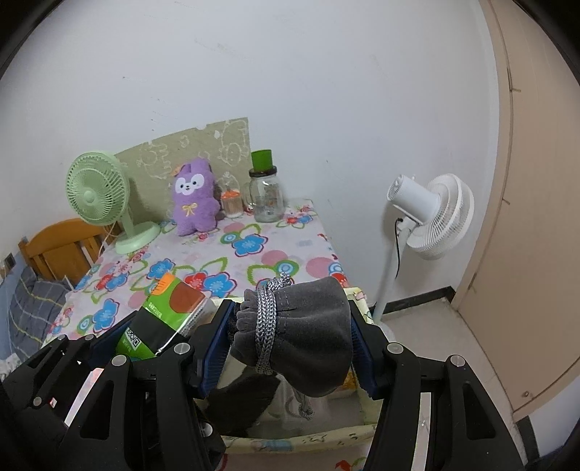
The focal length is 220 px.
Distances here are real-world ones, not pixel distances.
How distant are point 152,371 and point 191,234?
565 mm

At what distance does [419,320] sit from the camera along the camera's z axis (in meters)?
1.054

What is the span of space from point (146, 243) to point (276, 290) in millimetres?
624

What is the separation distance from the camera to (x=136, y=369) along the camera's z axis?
62 millimetres

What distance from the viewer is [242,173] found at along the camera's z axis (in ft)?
2.118

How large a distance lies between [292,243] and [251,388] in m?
0.349

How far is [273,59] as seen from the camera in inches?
18.06

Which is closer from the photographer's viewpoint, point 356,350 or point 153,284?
point 356,350

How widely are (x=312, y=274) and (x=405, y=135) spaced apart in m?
0.588

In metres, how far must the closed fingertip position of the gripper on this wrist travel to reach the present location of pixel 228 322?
0.042

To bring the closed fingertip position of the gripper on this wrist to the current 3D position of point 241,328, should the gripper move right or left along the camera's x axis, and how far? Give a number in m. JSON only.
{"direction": "left", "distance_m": 0.020}

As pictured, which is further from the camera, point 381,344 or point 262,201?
point 262,201

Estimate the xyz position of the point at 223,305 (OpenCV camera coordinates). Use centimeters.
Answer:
(-3.2, 2.9, 10.8)

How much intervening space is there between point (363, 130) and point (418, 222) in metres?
0.330

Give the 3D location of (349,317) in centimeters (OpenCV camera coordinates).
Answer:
(2.7, 3.0, 9.3)

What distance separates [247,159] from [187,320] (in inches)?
23.89

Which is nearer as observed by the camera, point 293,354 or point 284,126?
point 293,354

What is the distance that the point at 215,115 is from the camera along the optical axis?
0.536 metres

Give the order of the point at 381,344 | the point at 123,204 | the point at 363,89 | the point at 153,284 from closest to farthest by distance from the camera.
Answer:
the point at 381,344 → the point at 153,284 → the point at 123,204 → the point at 363,89

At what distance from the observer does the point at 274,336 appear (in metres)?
0.082

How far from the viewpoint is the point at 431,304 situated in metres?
1.121

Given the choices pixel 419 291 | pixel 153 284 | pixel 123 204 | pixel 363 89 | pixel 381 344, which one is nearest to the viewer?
pixel 381 344

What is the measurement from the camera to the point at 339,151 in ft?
2.069

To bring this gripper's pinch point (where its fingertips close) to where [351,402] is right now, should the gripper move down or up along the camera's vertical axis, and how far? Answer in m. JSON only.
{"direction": "down", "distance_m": 0.127}

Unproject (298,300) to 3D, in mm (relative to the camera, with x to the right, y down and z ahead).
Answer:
(5, 23, 95)

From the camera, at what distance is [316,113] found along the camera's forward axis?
562 mm

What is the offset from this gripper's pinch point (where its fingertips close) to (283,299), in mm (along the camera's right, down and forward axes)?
(-3, -14, -35)
